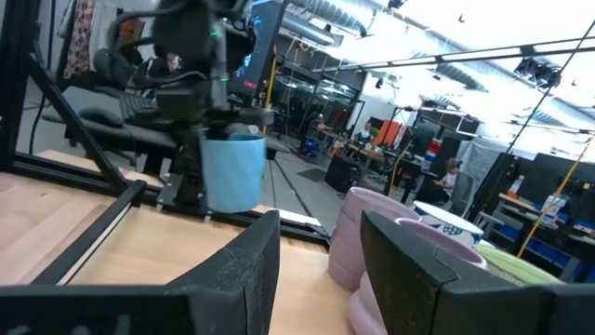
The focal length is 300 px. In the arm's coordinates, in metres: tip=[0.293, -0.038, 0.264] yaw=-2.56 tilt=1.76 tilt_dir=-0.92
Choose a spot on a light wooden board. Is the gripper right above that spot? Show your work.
Light wooden board: at (158, 245)
Spot straight below the gripper: below the picture
Gap right in the picture ≈ -0.104 m
Gap up in the picture ≈ 0.175 m
Picture right, in the arm's axes = (cos(yaw), sin(yaw)) = (cos(-2.56), sin(-2.56)) = (-0.836, -0.549)
Picture up, in the arm's axes = (-sin(yaw), cos(yaw)) = (0.549, -0.836)
Move = gap right × picture right + gap up × picture up = -0.104 × (-0.836, -0.549) + 0.175 × (0.549, -0.836) = (0.183, -0.089) m
Goal = tip + move = (0.293, -0.038) + (0.183, -0.089) = (0.476, -0.127) m
Length of the move = √(0.183² + (-0.089)²) = 0.203 m
Lined up (within 0.02 m)? 0.203 ≥ 0.02, so no
